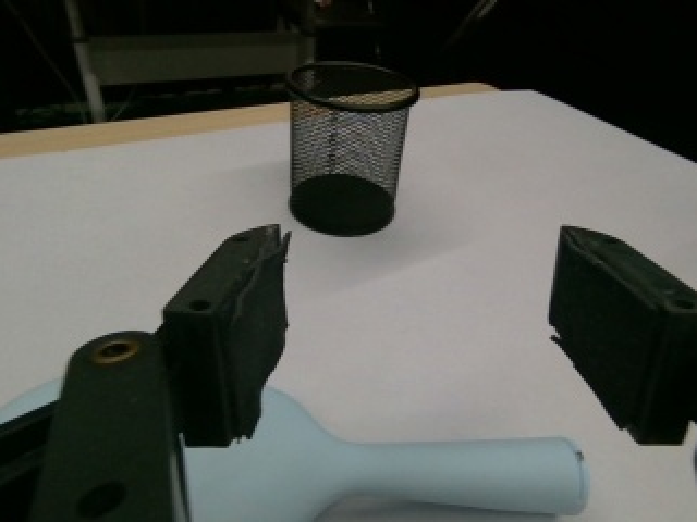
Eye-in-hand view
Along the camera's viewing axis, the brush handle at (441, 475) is 179 millimeters out.
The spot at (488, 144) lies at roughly 499 millimeters from the camera.
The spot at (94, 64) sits 1487 millimeters from the camera.
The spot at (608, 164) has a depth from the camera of 491 millimeters.
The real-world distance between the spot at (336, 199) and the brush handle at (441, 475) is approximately 202 millimeters.
